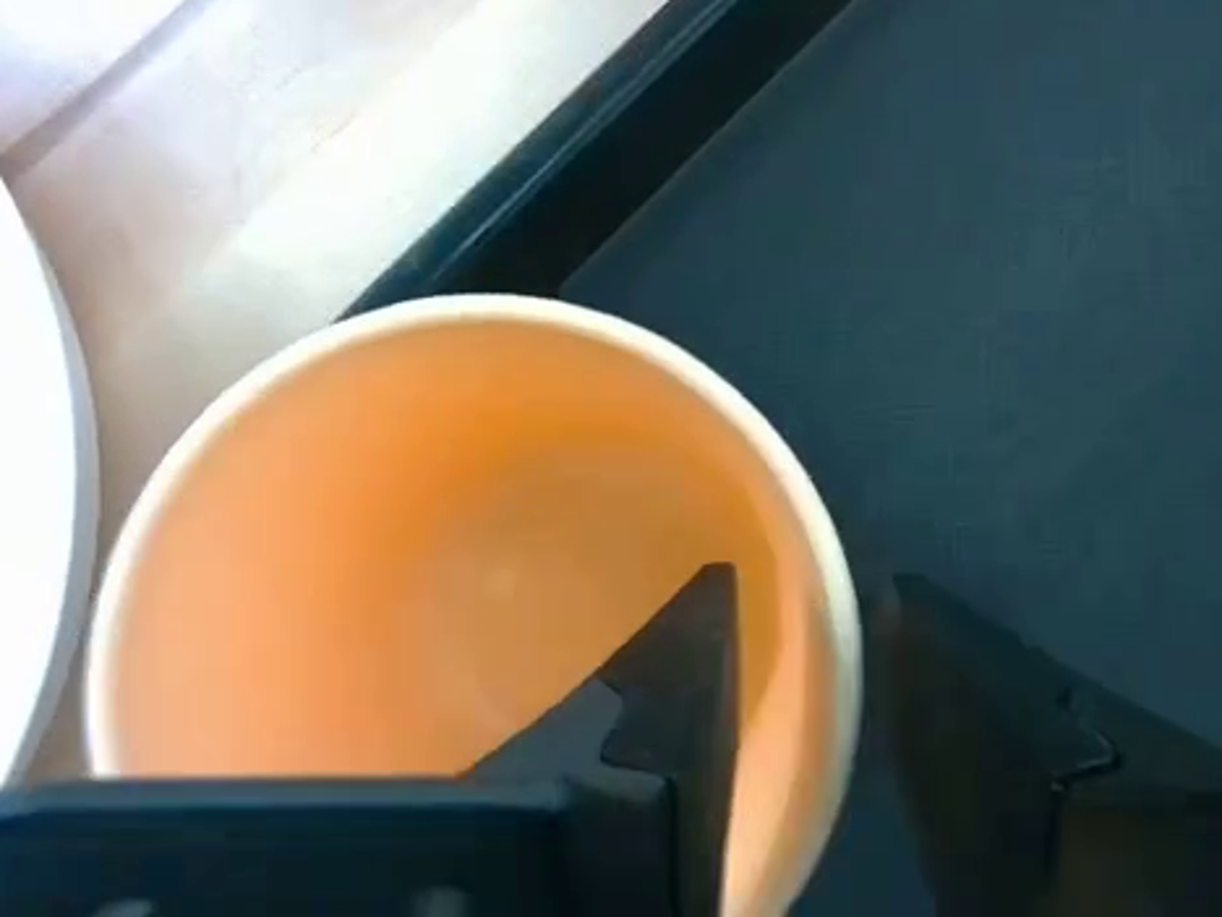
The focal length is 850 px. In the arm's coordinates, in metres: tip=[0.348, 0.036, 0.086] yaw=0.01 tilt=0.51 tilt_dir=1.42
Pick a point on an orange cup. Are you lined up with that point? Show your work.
Orange cup: at (439, 578)
Going straight down, the gripper lands at: (811, 603)
Gap right in the image ≈ -0.059 m
Gap up in the image ≈ 0.004 m
Image right, in the arm's axes = (cos(yaw), sin(yaw)) = (cos(0.01), sin(0.01)) = (1.000, 0.010)
Image up, in the arm's axes = (-sin(yaw), cos(yaw)) = (-0.010, 1.000)
Move = gap right * image right + gap up * image up = -0.059 * (1.000, 0.010) + 0.004 * (-0.010, 1.000) = (-0.059, 0.003) m
Target = tip + move = (0.348, 0.036) + (-0.059, 0.003) = (0.289, 0.039) m
Distance to move = sqrt((-0.059)^2 + 0.003^2) = 0.059 m
Lined up (within 0.02 m)? 0.059 >= 0.02, so no
